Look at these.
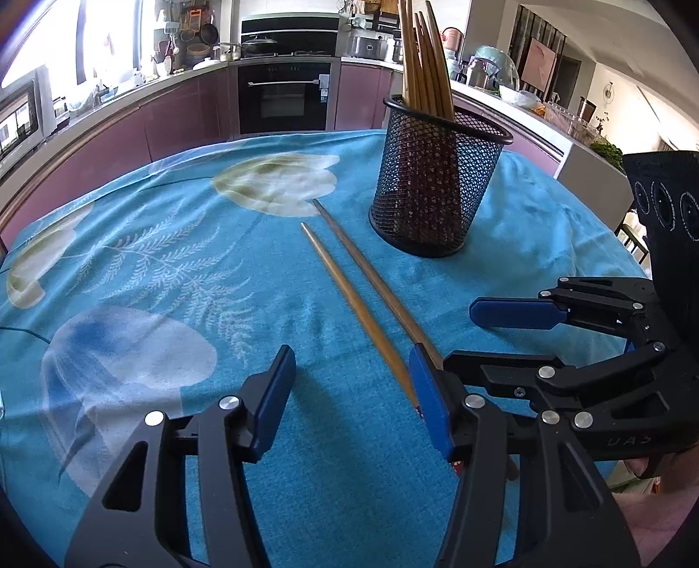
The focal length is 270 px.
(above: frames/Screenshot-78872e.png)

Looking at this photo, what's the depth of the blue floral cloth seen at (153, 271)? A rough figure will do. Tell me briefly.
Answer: It's 151 mm away.
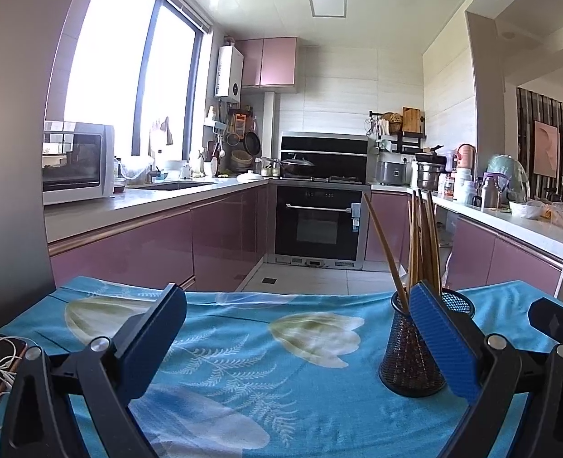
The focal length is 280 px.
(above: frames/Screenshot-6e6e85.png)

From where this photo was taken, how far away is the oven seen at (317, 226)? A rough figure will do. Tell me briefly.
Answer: I'd estimate 2511 mm.
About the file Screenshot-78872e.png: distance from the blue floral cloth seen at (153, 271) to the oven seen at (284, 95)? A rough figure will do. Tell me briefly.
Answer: approx 2283 mm
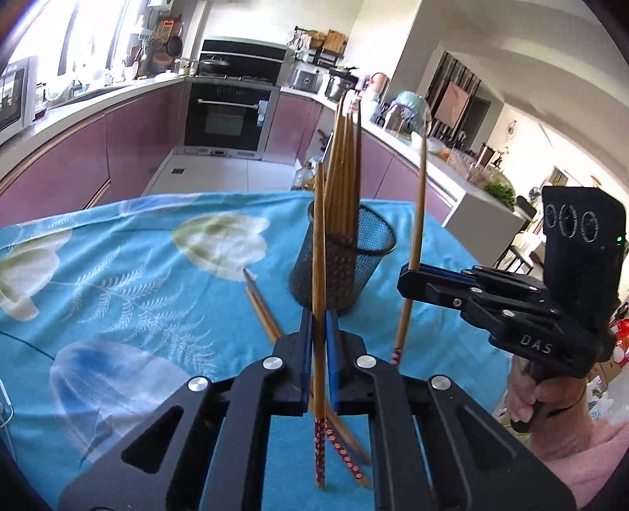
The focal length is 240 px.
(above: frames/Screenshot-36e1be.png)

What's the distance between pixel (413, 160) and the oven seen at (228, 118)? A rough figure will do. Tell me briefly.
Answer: About 1853 mm, straight-line.
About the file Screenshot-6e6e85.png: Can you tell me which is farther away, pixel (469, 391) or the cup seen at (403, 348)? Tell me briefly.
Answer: The cup seen at (403, 348) is more distant.
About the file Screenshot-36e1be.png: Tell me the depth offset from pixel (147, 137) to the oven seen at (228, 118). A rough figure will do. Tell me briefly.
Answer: The oven seen at (228, 118) is farther by 758 mm.
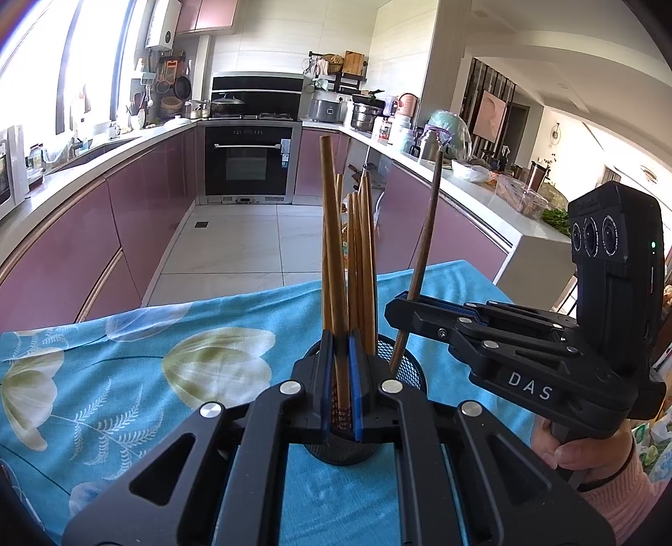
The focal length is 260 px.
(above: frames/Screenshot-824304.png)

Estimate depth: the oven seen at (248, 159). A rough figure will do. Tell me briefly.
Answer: I'd estimate 2008 mm.
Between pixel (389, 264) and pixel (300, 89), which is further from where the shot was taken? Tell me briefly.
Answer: Pixel (300, 89) lies farther out.
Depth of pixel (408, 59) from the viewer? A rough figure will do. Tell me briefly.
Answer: That's 1405 mm.
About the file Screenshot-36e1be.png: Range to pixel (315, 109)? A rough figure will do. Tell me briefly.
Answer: The camera is 1996 mm from pixel (315, 109).
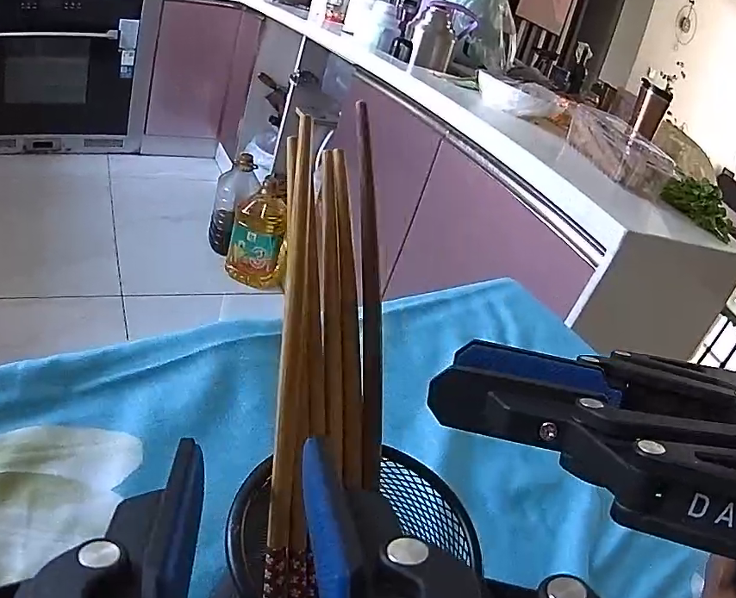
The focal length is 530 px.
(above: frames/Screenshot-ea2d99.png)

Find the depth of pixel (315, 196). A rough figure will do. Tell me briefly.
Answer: Maybe 175 mm.
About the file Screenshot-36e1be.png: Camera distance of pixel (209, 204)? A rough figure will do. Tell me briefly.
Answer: Estimated at 324 mm.
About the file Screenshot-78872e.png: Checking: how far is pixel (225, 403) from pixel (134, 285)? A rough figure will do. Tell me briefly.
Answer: About 131 mm.
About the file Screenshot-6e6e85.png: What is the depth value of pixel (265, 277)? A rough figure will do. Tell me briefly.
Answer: 2348 mm.
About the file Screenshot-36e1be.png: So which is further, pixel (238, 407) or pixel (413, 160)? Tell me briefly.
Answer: Pixel (413, 160) is deeper.
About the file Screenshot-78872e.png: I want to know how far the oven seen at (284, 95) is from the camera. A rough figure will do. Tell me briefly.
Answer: That's 1787 mm.
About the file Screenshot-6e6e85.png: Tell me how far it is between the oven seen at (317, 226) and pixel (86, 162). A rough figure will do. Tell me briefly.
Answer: Best guess: 2040 mm.
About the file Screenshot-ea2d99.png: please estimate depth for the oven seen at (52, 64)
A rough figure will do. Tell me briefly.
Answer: Estimated at 1732 mm.
